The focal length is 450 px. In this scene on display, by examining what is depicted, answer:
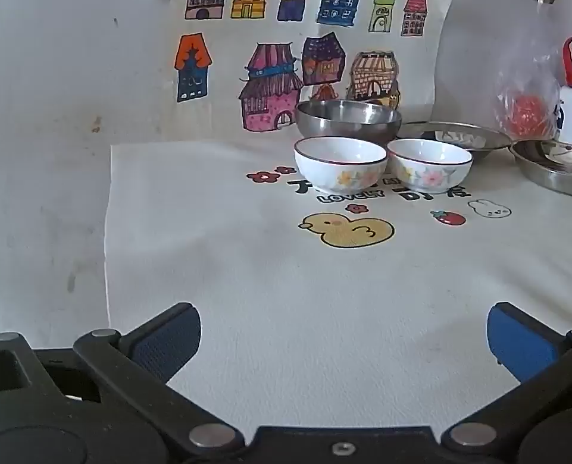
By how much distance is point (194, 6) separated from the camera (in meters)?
0.459

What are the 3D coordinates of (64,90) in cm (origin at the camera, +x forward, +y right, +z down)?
(45.7, -26.4, -15.9)

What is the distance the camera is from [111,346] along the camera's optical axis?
0.298 ft

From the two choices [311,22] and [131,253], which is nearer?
[131,253]

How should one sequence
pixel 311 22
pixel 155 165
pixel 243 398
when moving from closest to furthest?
pixel 243 398 → pixel 155 165 → pixel 311 22

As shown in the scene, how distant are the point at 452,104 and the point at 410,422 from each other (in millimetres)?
558

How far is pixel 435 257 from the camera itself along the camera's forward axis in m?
0.304

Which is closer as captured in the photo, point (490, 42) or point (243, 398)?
point (243, 398)

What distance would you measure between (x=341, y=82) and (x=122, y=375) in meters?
0.534

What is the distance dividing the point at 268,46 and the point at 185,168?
0.186 meters

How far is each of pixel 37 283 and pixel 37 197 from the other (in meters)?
0.126

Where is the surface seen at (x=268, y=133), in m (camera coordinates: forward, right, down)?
(0.556, -0.024, -0.124)

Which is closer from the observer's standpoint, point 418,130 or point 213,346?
point 213,346

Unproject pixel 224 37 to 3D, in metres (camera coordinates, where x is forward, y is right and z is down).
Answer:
(0.486, -0.078, -0.227)

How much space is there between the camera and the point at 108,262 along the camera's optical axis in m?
0.283

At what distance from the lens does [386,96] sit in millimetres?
580

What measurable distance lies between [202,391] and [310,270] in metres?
0.119

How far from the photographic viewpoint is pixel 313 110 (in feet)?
1.686

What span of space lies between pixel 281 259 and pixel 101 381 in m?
0.223

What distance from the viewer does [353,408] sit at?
18.5cm

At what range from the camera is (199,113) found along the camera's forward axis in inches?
20.51

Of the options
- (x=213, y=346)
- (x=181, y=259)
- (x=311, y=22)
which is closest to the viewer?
(x=213, y=346)

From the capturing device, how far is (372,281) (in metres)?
0.276
